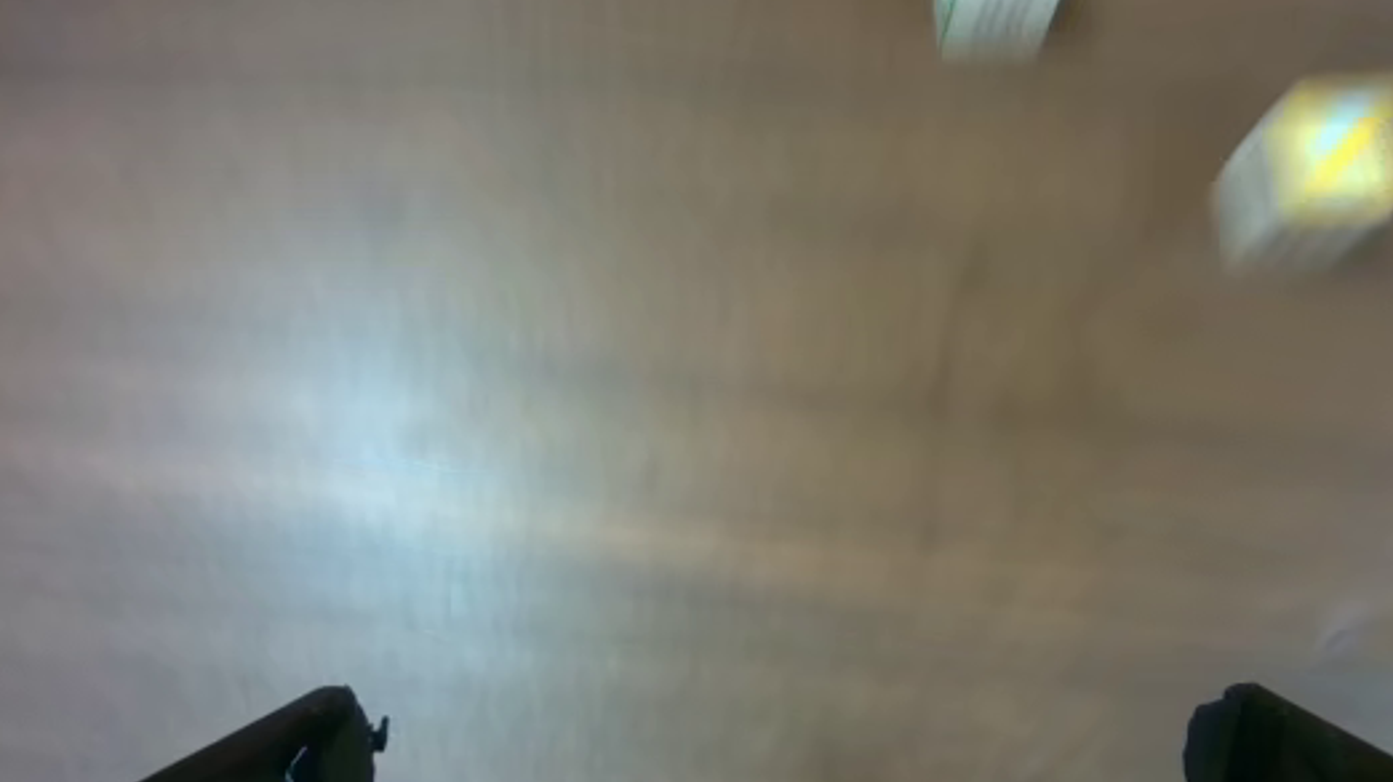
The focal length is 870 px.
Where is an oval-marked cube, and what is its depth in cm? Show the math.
Pixel: (1330, 164)
Endpoints: (1264, 117), (1376, 228)
Span in the image = √((1376 − 1264)² + (228 − 117)²) = 158 px
Physical span ≈ 4.1 cm
Depth = focal length × physical span / span in the image = 870 × 4.1 / 158 = 22.6 cm
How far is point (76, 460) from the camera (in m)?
0.227
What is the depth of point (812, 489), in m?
0.220
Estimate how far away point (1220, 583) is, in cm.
21.2
